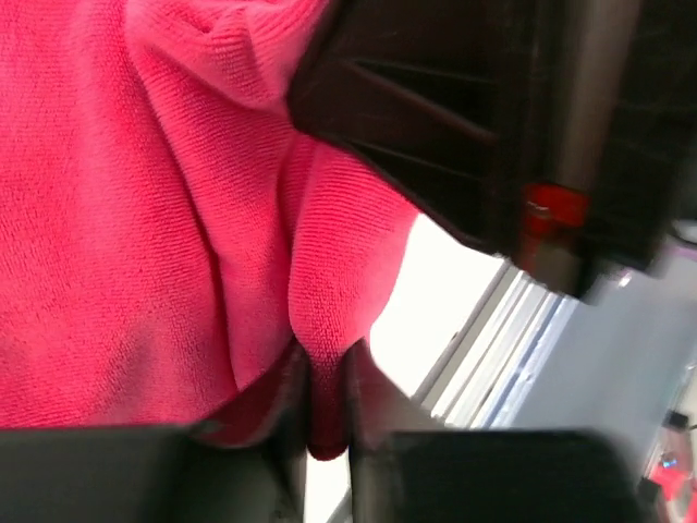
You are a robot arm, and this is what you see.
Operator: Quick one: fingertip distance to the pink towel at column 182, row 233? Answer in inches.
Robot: Approx. 2.4 inches.
